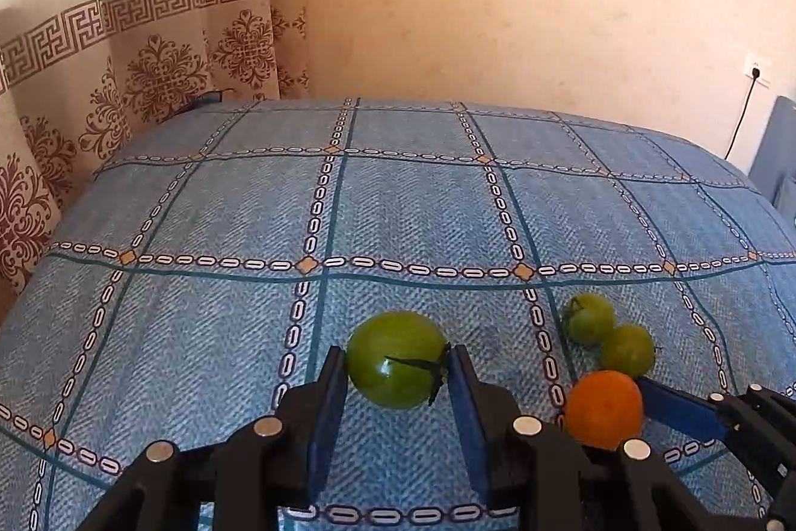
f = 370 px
**A list of the two items meant to run from right to left was accidentally written left to right. Which item heads that mistaken list, the green fruit at column 386, row 338 or the green tomato at column 589, row 313? Format: JSON**
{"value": "the green fruit"}

**Suppose a radar at the camera lens pinged once. Would the echo off the green fruit at column 386, row 338 arrive after the echo off the green tomato at column 589, row 313? Format: JSON**
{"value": "no"}

**With depth measured from the camera, does `depth(the green tomato at column 589, row 313) < depth(the green fruit at column 386, row 338)` hold? Format: JSON**
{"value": "no"}

**If the camera had to dodge the green tomato at column 589, row 313, which way should it dodge, left or right? Format: JSON**
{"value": "left"}

